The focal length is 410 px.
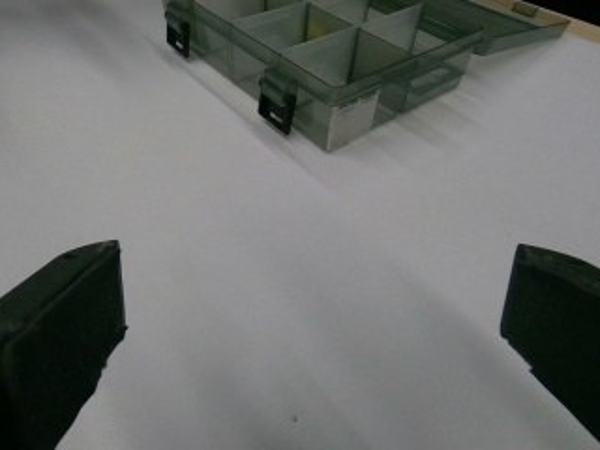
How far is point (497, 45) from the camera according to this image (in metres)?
0.305

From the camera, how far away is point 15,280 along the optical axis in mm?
170

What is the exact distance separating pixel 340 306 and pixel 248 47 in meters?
0.161

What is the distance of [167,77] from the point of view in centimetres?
28.4

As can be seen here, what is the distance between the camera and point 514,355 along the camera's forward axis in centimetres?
16.3

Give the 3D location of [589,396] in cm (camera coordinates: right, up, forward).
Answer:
(4.9, -2.9, 7.3)

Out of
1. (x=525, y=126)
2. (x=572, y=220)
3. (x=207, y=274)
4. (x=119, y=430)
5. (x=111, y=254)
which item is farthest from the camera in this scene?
(x=525, y=126)

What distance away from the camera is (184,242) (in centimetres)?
18.9

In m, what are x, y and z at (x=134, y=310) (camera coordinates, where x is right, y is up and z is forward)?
(-0.069, -0.035, 0.164)

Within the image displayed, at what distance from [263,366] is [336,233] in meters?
0.073

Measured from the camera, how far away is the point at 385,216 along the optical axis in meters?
0.207

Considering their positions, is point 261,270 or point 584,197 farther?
point 584,197

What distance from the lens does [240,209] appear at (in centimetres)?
20.4

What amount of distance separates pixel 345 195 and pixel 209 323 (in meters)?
0.097

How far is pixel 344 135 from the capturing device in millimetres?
235

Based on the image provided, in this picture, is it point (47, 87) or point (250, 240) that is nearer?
point (250, 240)

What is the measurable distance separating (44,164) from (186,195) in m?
0.088

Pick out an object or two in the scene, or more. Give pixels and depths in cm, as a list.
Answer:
- box (325, 57): 25.0 cm
